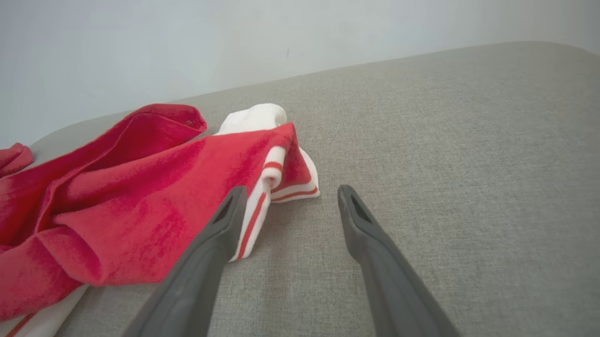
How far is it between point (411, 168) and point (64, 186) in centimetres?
25.7

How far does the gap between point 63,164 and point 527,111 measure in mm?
390

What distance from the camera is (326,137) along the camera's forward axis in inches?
8.29

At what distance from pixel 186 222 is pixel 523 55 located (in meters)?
0.41

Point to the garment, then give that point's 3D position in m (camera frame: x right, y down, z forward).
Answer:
[140, 187], at (-0.113, 0.014, 0.160)

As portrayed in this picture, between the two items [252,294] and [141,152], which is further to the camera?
[141,152]

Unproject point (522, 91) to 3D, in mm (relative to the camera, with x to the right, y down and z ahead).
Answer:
(213, -73, 211)

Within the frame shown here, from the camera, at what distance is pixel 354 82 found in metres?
0.29

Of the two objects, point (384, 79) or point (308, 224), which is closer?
point (308, 224)

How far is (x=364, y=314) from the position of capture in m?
0.11

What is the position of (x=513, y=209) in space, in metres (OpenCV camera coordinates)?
(0.127, 0.025, 0.132)

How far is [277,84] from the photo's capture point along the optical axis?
34.1 cm

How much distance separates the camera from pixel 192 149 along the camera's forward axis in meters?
0.15

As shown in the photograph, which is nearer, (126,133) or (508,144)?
(508,144)

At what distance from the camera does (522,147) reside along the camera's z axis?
16.2 cm

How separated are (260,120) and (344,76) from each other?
17.7cm

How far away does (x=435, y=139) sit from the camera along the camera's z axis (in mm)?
183

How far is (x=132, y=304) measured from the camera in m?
0.14
